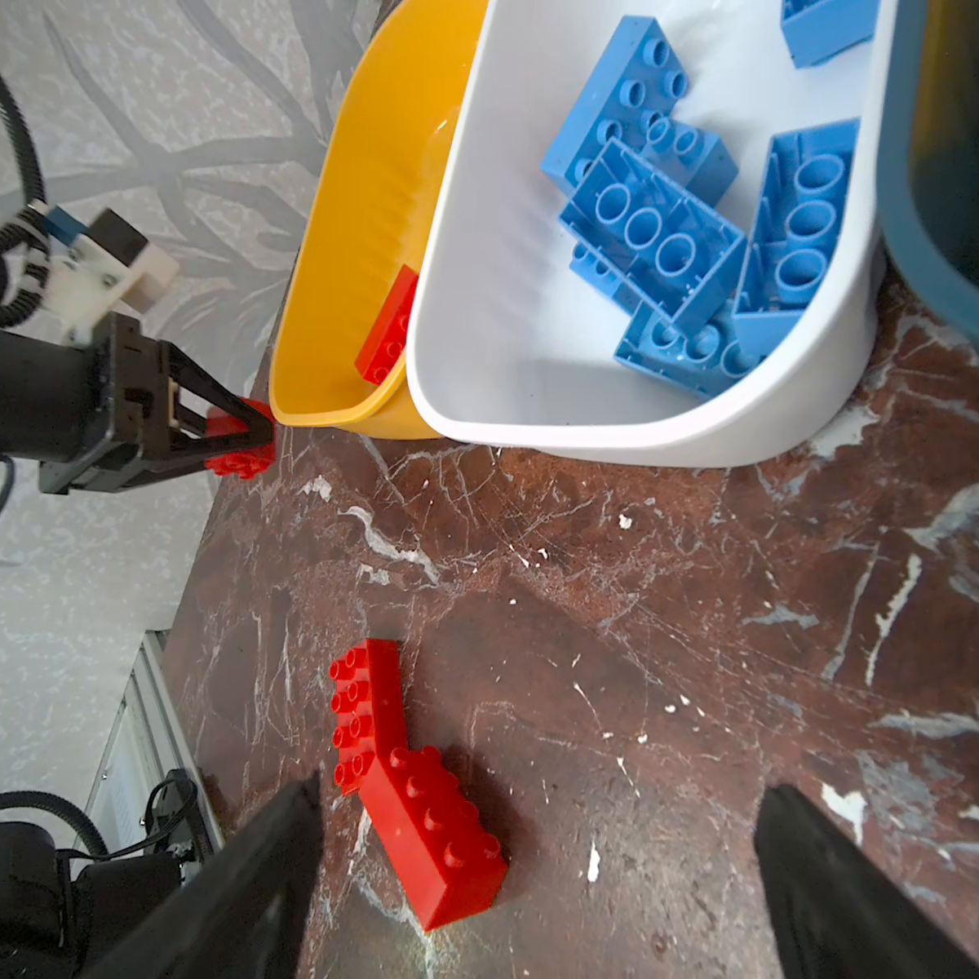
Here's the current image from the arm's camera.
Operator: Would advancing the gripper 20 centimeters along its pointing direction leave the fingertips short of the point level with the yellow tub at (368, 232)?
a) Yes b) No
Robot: a) Yes
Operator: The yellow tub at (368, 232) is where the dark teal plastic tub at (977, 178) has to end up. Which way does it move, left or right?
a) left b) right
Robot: a) left
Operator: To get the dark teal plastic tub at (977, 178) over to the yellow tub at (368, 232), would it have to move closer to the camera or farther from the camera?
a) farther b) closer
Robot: a) farther
